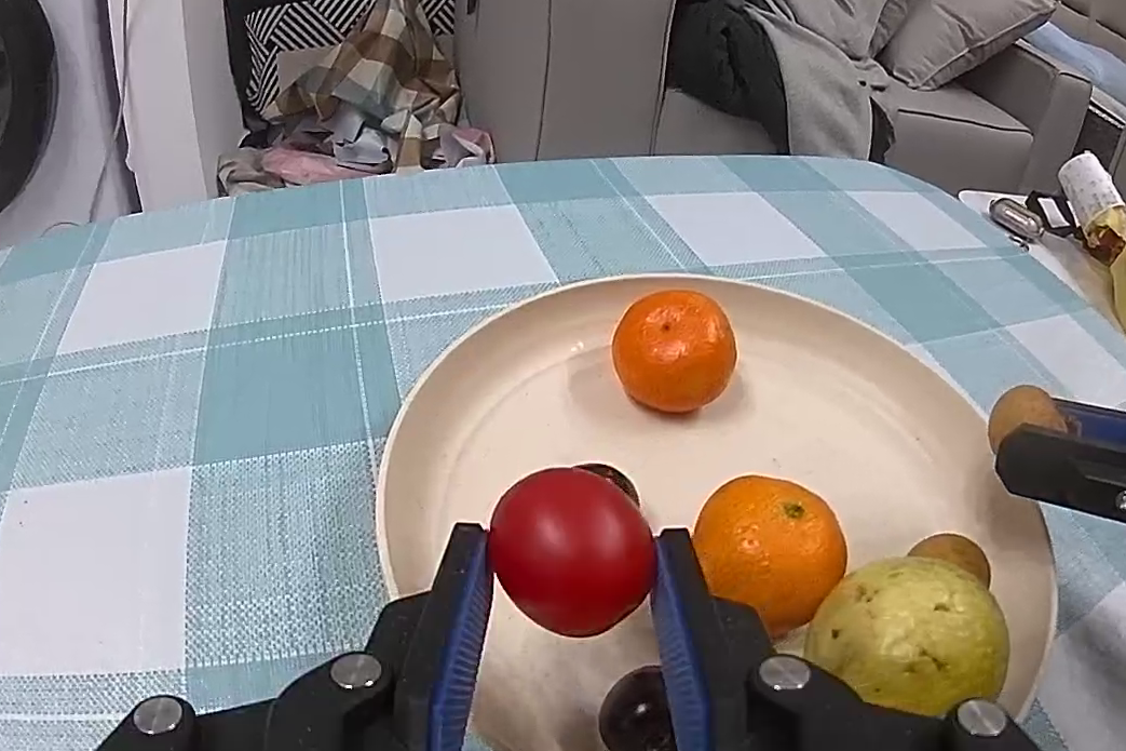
Between the red tomato near <567, 541> and the cream plate, the object deeper in the scene is the cream plate.
The red tomato near <567, 541> measures 1.1 in across.
The camera sees the teal checked cloth at a depth of 7.1 in.
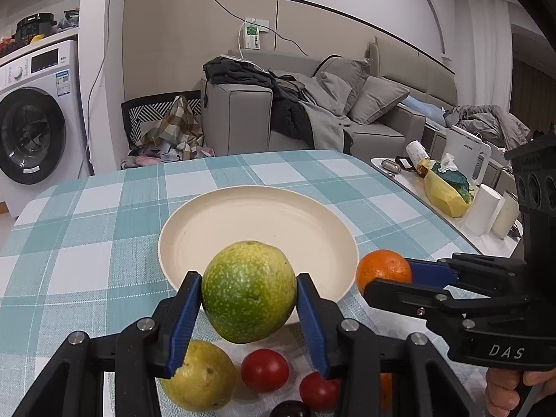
Between the speckled green fruit near <249, 283> and the cream round plate, the object deeper in the scene is the cream round plate.
The speckled green fruit near <249, 283> measures 1.8 in across.
